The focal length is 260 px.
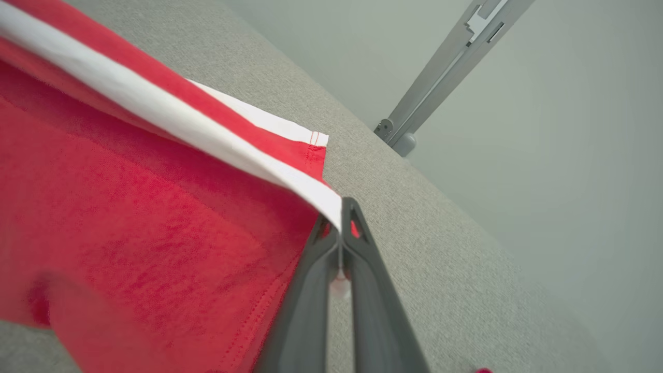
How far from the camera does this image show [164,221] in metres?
0.157

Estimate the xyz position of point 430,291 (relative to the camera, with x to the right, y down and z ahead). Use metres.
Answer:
(0.084, 0.090, 0.213)

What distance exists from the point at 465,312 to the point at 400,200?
0.372 ft

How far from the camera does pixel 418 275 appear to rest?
0.706 ft

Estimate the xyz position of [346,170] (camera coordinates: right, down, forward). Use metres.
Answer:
(0.015, -0.014, 0.244)

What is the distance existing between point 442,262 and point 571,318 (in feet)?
0.659

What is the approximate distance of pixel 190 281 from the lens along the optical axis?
14.6cm

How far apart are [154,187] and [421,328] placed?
8.45 inches

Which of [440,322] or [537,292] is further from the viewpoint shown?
[537,292]

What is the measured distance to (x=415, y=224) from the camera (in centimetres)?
24.5

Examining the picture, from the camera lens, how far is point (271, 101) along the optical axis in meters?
0.254

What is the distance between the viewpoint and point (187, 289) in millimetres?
144

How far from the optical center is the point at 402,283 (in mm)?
203

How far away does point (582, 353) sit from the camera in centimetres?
26.1

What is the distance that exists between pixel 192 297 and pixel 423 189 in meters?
0.234
